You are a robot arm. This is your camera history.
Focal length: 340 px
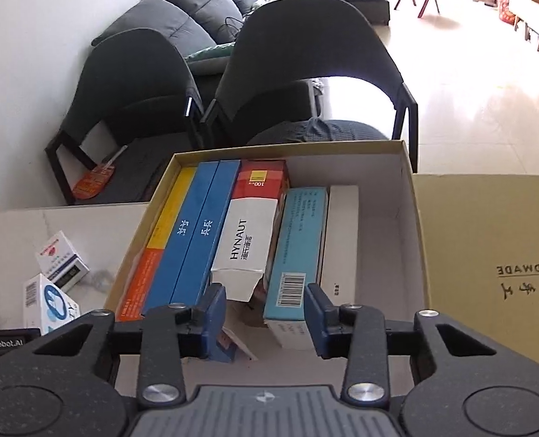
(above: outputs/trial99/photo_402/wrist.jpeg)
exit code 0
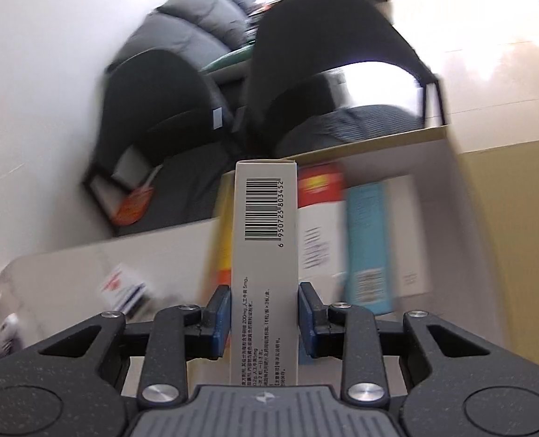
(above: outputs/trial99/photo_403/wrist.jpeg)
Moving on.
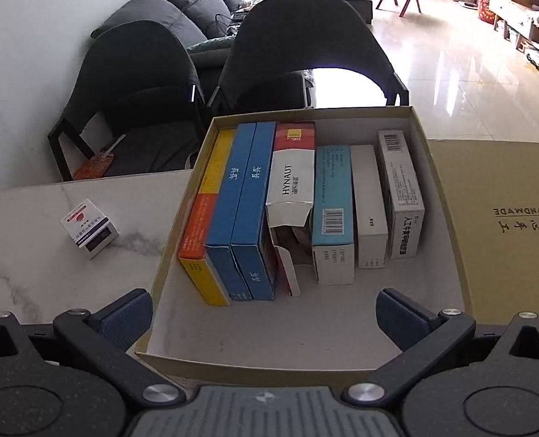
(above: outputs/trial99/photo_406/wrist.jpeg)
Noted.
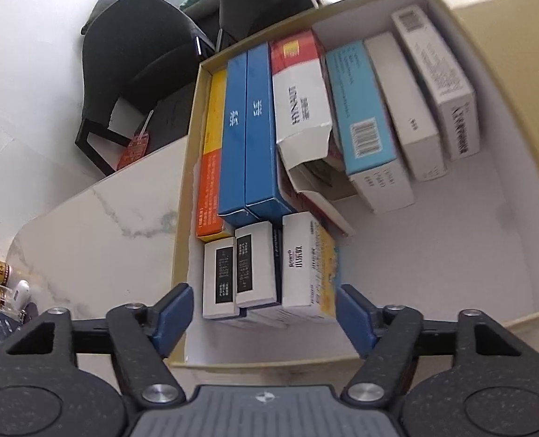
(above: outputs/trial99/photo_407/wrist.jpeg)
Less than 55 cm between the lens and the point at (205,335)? yes
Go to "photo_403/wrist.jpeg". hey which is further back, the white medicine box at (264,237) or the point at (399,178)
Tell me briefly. Probably the point at (399,178).
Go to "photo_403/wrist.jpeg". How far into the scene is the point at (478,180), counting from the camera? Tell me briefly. Depth: 33.7 cm.
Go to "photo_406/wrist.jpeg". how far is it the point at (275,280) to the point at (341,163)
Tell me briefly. 14.5 cm or so.
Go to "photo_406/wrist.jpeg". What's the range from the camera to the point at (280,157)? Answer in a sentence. I'd estimate 35.4 cm.
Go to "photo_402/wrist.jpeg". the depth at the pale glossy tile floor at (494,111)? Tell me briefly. Estimated at 161.9 cm.
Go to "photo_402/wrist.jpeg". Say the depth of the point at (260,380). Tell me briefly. Depth: 30.3 cm.
